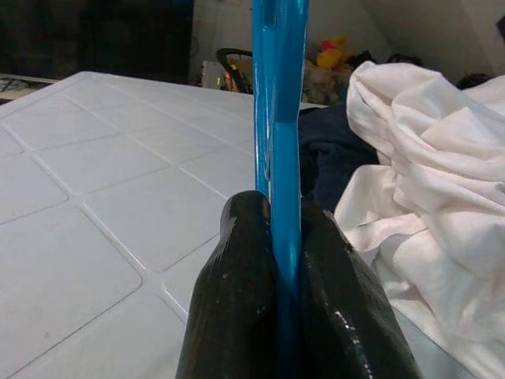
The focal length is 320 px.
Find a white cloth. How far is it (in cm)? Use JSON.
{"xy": [421, 213], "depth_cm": 19.8}
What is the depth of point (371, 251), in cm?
21.5
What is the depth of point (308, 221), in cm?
7.5
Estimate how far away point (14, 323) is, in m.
0.155
